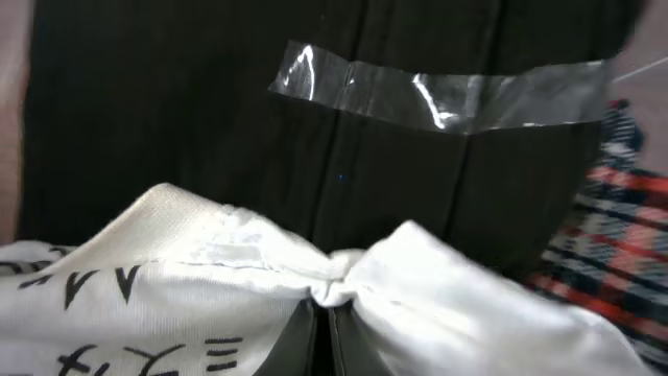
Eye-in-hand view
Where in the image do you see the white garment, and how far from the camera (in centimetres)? x=198, y=276, 11.1 centimeters
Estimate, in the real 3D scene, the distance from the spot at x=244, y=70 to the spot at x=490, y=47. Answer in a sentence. The 3D distance between the spot at x=244, y=70 and the spot at x=490, y=47 comes to 11.8 centimeters.
